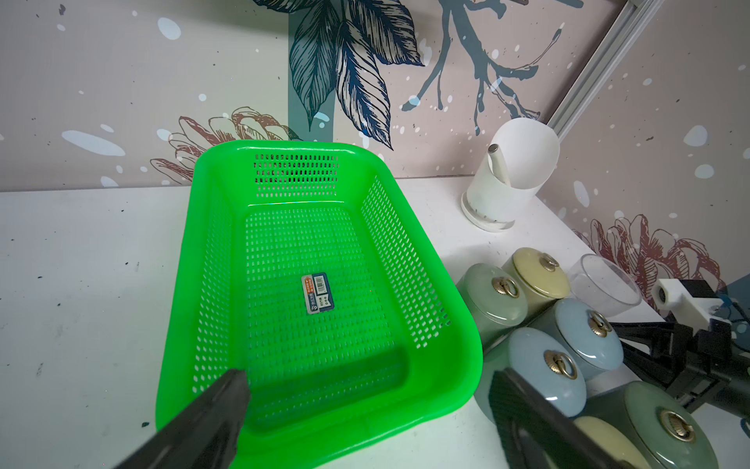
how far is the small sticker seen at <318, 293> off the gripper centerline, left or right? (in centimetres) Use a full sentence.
Taken left-right from the claw, the small sticker seen at <318, 293> is located 6.9 cm left.
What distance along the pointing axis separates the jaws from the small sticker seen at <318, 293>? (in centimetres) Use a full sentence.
Moving straight along its axis, the tool tip reaches the level of the small sticker seen at <318, 293> after 21.6 cm.
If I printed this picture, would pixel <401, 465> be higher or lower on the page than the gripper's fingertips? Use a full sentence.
Pixel <401, 465> is lower in the picture.
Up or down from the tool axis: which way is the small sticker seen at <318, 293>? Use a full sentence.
In the gripper's own frame, the vertical direction toward the small sticker seen at <318, 293> is down.
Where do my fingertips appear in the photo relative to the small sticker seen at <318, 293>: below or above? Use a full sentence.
In the photo, the fingertips are below the small sticker seen at <318, 293>.
